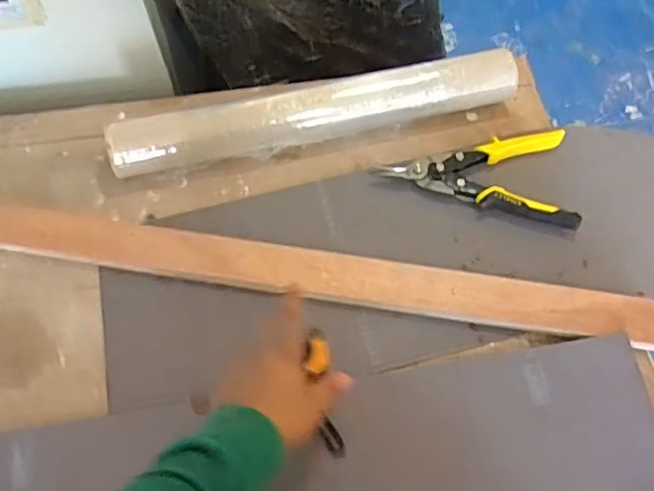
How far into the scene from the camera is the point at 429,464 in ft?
1.965

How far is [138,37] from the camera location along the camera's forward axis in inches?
31.55

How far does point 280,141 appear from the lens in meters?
0.733

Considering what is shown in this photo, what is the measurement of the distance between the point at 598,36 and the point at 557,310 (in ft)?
5.547

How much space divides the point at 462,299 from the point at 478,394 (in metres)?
0.100

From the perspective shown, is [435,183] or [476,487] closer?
[476,487]

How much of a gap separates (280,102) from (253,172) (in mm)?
98

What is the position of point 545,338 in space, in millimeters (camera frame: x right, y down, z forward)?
(232, 98, 635)

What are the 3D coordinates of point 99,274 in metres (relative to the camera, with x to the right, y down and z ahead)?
(-0.264, 0.033, 0.671)

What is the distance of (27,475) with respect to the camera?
1.891 ft

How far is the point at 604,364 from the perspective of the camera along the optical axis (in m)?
0.609

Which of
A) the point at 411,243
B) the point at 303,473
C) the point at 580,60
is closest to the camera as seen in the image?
the point at 303,473

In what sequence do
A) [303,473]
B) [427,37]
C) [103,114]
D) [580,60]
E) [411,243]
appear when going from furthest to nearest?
[580,60] → [427,37] → [103,114] → [411,243] → [303,473]

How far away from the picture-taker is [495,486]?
1.935 feet

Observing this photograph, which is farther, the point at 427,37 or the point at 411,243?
the point at 427,37

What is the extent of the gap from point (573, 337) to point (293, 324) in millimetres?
297

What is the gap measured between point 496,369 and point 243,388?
10.72 inches

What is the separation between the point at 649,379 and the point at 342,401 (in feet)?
1.032

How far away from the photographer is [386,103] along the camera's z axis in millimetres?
732

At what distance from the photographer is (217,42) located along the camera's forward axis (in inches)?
30.37

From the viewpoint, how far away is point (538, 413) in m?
0.600

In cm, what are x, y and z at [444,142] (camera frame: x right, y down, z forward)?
(15.3, -13.5, 76.6)

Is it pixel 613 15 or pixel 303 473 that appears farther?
pixel 613 15
